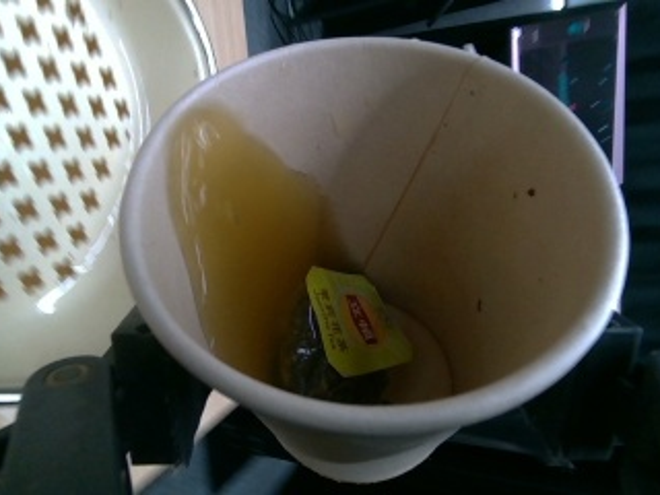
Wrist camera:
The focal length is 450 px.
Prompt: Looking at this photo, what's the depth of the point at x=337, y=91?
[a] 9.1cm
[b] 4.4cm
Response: [a]

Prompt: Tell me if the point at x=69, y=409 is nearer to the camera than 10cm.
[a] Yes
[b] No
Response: [a]

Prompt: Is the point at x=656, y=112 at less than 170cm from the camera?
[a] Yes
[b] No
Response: [a]

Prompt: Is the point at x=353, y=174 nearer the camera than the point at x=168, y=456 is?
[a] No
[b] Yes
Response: [a]

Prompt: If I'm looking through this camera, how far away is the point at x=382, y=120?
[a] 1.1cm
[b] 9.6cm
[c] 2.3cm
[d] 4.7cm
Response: [b]

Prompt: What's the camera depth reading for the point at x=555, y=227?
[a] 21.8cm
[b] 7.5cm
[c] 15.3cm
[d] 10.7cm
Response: [b]

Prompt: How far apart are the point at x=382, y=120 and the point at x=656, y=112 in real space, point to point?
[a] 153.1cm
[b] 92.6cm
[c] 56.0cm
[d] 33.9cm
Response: [a]

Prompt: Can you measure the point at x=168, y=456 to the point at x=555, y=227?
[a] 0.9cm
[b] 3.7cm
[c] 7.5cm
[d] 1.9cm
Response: [c]

